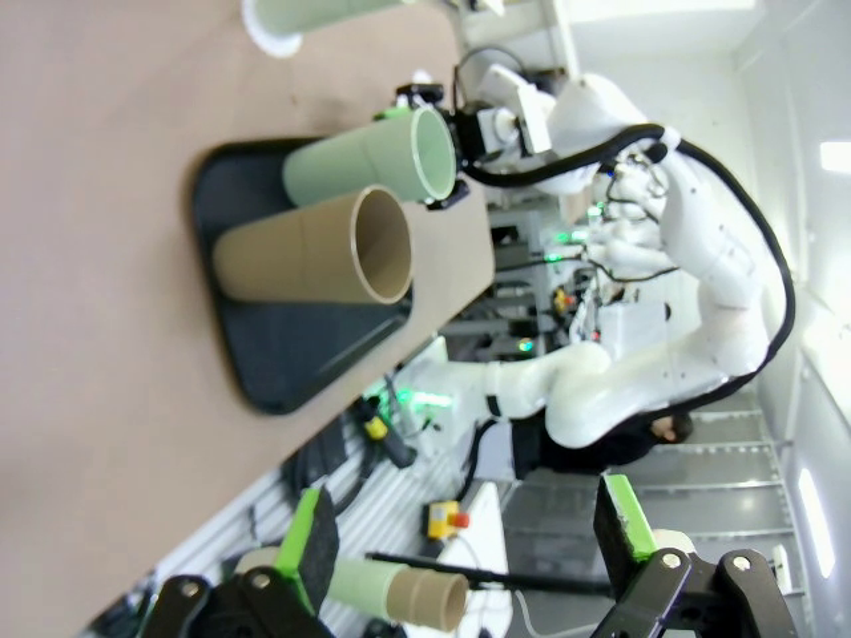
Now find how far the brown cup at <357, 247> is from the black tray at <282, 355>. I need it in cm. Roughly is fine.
Best guess: 15cm.

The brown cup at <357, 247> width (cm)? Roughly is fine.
The brown cup at <357, 247>: about 7cm.

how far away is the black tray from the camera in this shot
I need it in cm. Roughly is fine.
Approximately 47cm.

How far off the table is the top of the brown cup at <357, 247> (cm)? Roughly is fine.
It reaches 16cm.

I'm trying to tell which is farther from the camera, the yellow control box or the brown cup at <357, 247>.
Farther: the yellow control box

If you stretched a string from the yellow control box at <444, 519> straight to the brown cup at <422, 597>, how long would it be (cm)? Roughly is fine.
About 45cm.

